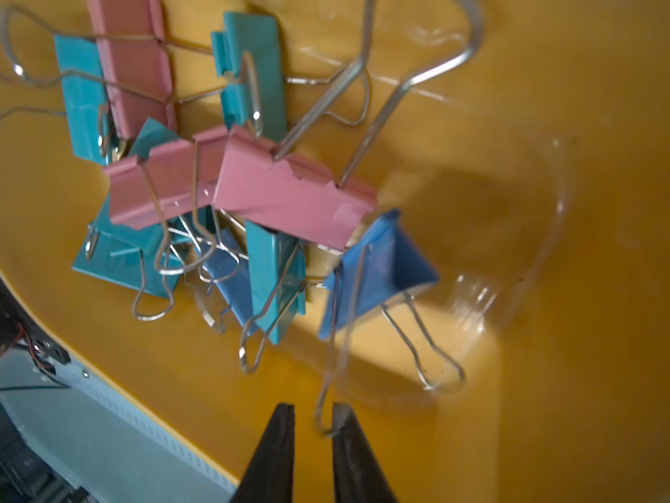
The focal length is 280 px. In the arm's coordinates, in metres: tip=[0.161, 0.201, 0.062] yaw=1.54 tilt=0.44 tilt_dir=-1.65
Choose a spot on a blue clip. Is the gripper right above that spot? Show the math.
Blue clip: at (252, 32)
Where the gripper would land: (359, 319)
Error right in the image ≈ -0.042 m
Error up in the image ≈ 0.108 m
Image right, in the arm's axes = (cos(yaw), sin(yaw)) = (cos(1.54), sin(1.54)) = (0.031, 1.000)
Image up, in the arm's axes = (-sin(yaw), cos(yaw)) = (-1.000, 0.031)
Move = error right * image right + error up * image up = -0.042 * (0.031, 1.000) + 0.108 * (-1.000, 0.031) = (-0.109, -0.039) m
New position = tip + move = (0.161, 0.201) + (-0.109, -0.039) = (0.052, 0.162) m
Length of the move = sqrt((-0.109)^2 + (-0.039)^2) = 0.116 m
Lined up (within 0.02 m)? 0.116 >= 0.02, so no
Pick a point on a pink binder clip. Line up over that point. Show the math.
Pink binder clip: at (168, 164)
Where the gripper would land: (359, 319)
Error right in the image ≈ -0.075 m
Error up in the image ≈ 0.067 m
Image right, in the arm's axes = (cos(yaw), sin(yaw)) = (cos(1.54), sin(1.54)) = (0.031, 1.000)
Image up, in the arm's axes = (-sin(yaw), cos(yaw)) = (-1.000, 0.031)
Move = error right * image right + error up * image up = -0.075 * (0.031, 1.000) + 0.067 * (-1.000, 0.031) = (-0.069, -0.073) m
New position = tip + move = (0.161, 0.201) + (-0.069, -0.073) = (0.092, 0.128) m
Length of the move = sqrt((-0.069)^2 + (-0.073)^2) = 0.100 m
Lined up already (within 0.02 m)? 0.100 >= 0.02, so no
